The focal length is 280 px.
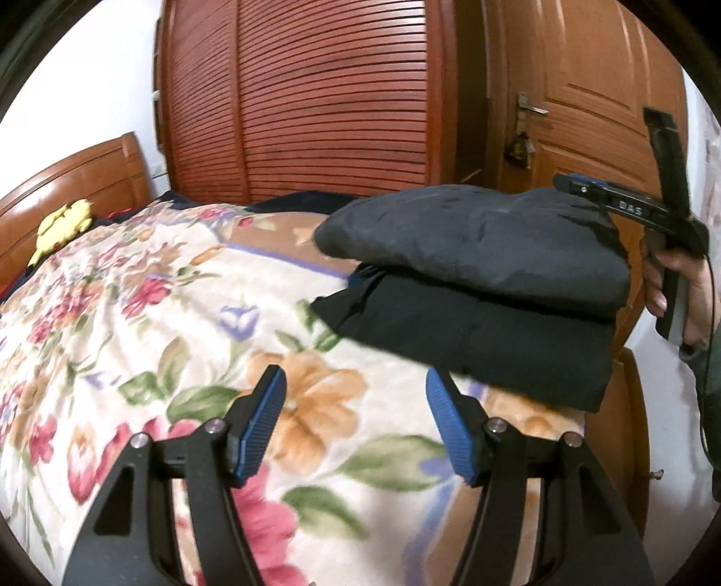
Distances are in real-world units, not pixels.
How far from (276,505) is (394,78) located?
2.451ft

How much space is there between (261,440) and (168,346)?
1.227 ft

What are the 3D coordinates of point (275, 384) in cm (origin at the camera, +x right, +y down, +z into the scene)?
(-3.2, 3.2, 9.9)

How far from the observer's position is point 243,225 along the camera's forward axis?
23.78 inches

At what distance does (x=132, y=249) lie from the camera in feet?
2.305

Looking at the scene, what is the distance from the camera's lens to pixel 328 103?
0.580 m

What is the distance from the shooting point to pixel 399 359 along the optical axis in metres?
0.330

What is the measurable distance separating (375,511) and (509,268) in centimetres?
25.7

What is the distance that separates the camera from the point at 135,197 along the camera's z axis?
1.212 meters

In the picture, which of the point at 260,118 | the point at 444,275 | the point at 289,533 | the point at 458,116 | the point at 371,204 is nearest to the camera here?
the point at 289,533

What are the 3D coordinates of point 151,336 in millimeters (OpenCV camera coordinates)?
(-346, 60, 367)

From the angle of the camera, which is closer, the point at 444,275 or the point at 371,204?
the point at 444,275

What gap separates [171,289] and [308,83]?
0.619 metres

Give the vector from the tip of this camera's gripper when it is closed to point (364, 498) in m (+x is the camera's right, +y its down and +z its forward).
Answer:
(0.006, 0.137, 0.065)

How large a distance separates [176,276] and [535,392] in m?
0.670

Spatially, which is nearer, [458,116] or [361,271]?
[361,271]

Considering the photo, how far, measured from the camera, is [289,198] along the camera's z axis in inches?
27.49

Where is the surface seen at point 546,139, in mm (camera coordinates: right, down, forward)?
(697, -595, 718)

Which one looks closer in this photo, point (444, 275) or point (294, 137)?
point (444, 275)

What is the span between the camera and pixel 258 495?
198 mm

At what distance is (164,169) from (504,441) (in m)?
2.142

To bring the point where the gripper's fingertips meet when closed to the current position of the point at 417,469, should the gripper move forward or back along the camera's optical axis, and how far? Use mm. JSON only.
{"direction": "forward", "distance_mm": 83}

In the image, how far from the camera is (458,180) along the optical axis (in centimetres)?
60.5

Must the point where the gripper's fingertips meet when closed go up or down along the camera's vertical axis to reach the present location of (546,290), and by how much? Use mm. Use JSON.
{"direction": "up", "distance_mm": 43}

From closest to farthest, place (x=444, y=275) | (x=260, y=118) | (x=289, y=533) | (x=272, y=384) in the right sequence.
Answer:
(x=272, y=384) → (x=289, y=533) → (x=444, y=275) → (x=260, y=118)

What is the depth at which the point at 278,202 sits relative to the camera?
707mm

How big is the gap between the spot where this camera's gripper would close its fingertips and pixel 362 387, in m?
0.185
